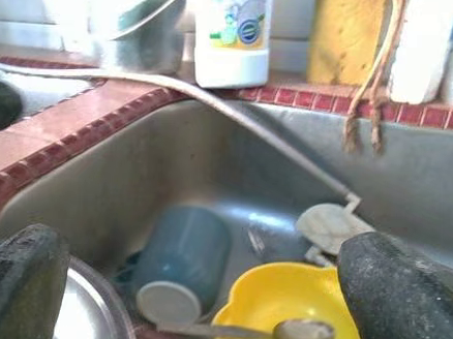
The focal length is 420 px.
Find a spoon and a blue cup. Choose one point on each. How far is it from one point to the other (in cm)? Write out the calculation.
Spoon: at (303, 336), depth ≈ 33.3 cm
Blue cup: at (179, 273), depth ≈ 35.4 cm
Offset in the image plane ≈ 11.1 cm
Depth offset = 35.4 - 33.3 = 2.1 cm
Distance = sqrt(offset in the image plane^2 + depth offset^2) = sqrt(11.1^2 + 2.1^2) = 11.3 cm
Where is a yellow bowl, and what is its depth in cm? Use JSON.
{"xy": [273, 294], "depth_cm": 35.6}
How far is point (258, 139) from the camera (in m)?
0.45
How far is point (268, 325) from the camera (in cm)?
35.0
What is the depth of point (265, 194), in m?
0.48
